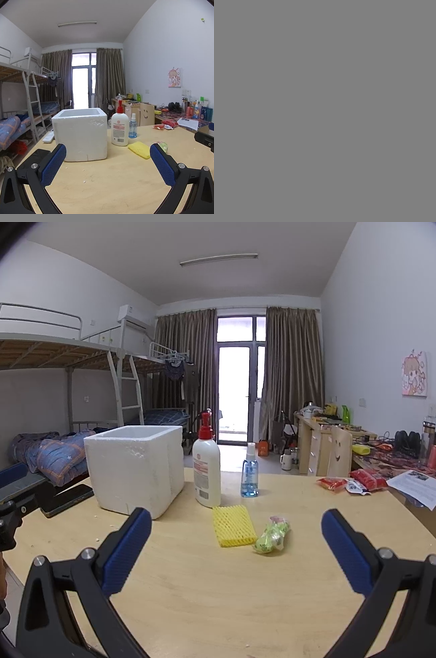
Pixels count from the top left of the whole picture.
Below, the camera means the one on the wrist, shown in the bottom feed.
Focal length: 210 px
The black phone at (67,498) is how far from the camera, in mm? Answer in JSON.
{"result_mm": 396}
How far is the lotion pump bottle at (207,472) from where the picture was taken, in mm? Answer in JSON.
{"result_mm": 403}
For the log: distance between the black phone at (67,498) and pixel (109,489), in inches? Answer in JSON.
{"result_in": 6.3}
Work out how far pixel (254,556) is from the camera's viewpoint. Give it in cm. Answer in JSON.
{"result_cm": 27.4}
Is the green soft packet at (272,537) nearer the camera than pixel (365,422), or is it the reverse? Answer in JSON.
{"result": "green soft packet at (272,537)"}
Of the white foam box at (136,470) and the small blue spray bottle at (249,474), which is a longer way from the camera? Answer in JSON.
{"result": "small blue spray bottle"}
